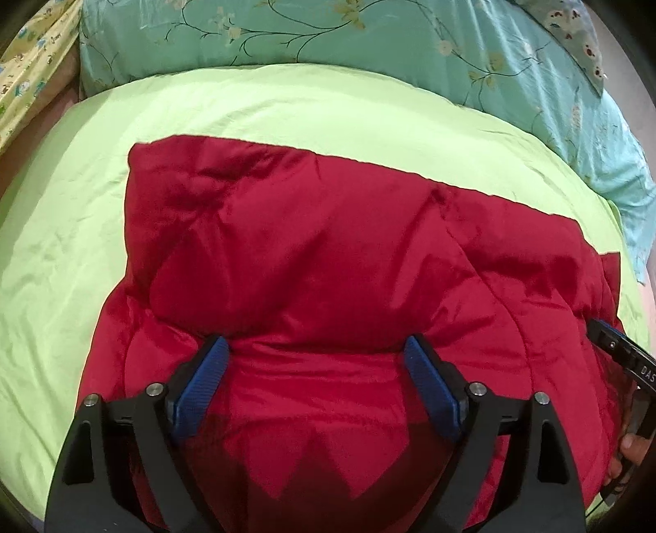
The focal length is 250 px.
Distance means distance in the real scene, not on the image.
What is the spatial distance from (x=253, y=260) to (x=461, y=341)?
0.108m

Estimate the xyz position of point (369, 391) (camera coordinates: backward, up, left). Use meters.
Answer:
(-0.104, -0.056, -0.024)

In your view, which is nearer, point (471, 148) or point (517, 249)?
point (517, 249)

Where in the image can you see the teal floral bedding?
(369, 37)

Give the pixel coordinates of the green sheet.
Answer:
(61, 229)

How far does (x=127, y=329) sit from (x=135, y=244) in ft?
0.156

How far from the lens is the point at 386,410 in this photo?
0.316 ft

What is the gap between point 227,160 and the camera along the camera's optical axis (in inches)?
4.01

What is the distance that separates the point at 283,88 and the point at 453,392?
35.4 cm

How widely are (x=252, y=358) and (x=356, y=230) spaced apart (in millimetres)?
75

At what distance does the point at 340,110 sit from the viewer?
0.263 metres

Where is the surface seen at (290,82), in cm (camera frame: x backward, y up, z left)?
(-27.5, 25.3, 3.5)

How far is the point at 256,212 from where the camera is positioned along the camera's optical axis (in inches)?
4.03

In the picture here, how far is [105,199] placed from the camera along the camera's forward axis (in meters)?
0.185

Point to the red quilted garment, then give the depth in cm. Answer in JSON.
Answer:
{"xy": [328, 254], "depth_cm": 10.3}

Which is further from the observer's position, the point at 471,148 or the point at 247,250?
the point at 471,148

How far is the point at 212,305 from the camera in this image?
106mm

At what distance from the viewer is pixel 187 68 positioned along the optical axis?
280mm

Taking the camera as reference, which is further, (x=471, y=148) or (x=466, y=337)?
(x=471, y=148)

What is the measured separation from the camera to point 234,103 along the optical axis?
250 millimetres
